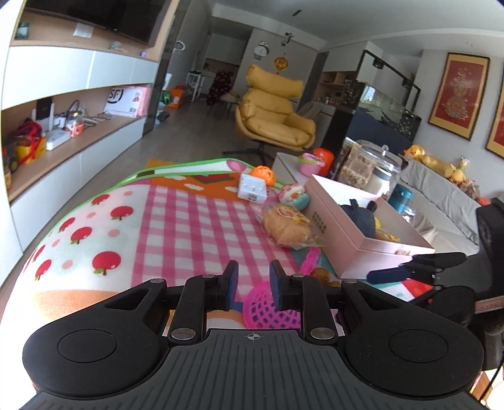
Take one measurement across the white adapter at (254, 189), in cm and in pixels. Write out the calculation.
Physical span ≈ 5.2 cm
Endpoints: (238, 184), (267, 193)
Apparent span = √((267 - 238)² + (193 - 184)²) = 30 px
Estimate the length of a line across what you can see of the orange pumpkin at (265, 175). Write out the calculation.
Physical span ≈ 5.4 cm
Endpoints: (253, 167), (275, 181)
Apparent span = √((275 - 253)² + (181 - 167)²) = 26 px
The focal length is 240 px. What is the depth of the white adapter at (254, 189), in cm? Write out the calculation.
Distance from the camera = focal length × physical span / apparent span = 240 × 5.2 / 30 = 41.6 cm
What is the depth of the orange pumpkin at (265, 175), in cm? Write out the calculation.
Distance from the camera = focal length × physical span / apparent span = 240 × 5.4 / 26 = 49.8 cm
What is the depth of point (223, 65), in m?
5.281
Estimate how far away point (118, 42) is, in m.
1.038
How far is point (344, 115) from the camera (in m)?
2.268
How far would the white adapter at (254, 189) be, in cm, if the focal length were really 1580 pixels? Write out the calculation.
Distance from the camera = focal length × physical span / apparent span = 1580 × 5.2 / 30 = 273.9 cm
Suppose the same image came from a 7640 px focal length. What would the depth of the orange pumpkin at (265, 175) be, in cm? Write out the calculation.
Distance from the camera = focal length × physical span / apparent span = 7640 × 5.4 / 26 = 1586.8 cm
